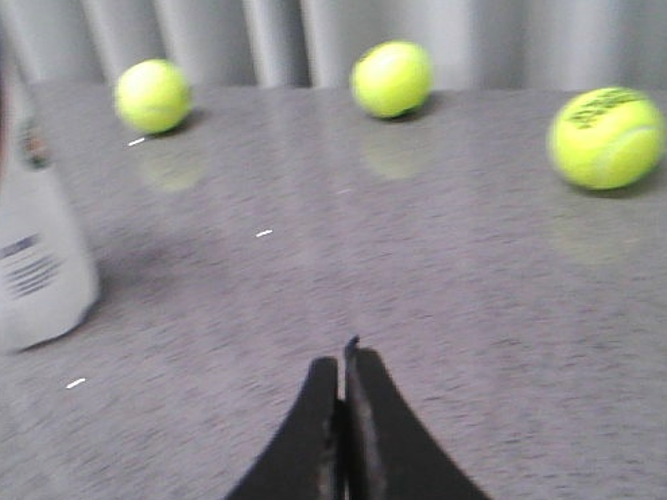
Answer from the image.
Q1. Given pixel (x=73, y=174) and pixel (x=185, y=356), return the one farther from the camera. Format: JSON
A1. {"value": "pixel (x=73, y=174)"}

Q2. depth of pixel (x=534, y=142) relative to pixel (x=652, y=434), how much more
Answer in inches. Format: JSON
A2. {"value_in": 9.2}

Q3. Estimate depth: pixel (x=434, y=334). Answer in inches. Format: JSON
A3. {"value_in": 14.4}

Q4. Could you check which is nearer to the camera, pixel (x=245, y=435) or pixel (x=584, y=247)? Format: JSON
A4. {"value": "pixel (x=245, y=435)"}

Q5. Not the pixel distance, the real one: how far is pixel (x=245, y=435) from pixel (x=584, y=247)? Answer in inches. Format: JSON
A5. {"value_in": 9.2}

